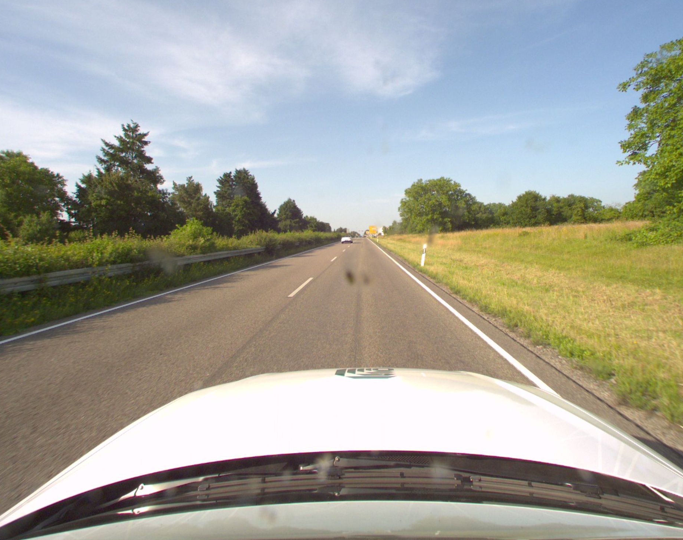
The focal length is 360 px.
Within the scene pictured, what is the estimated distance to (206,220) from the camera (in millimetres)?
63623

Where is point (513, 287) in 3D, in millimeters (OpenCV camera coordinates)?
(4569, 430, 9373)

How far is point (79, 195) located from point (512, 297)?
45.3 metres

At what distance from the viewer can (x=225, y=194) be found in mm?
77987

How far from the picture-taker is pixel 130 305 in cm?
852

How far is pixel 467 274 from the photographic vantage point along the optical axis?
11.8 meters

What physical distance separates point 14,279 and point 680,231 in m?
20.0

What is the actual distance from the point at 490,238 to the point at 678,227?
670 inches

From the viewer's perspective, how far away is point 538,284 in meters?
10.4

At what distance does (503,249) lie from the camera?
20346 mm

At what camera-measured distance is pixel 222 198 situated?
261 ft

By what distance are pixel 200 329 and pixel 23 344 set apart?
236 cm

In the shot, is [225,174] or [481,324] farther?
[225,174]

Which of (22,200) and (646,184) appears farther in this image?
(22,200)

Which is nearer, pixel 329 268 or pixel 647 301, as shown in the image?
pixel 647 301

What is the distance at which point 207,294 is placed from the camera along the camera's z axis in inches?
389

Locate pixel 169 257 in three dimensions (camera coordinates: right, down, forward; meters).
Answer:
(-5.97, -0.49, 12.90)

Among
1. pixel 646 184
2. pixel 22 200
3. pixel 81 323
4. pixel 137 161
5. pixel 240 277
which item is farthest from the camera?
pixel 137 161

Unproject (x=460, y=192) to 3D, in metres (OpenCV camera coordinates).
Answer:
(19.72, -12.56, 57.11)

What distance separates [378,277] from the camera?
12.7 metres

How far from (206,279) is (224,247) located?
5.22 m

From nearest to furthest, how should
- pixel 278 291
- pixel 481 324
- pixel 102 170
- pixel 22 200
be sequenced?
1. pixel 481 324
2. pixel 278 291
3. pixel 22 200
4. pixel 102 170

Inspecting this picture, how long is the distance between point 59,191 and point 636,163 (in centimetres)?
4813
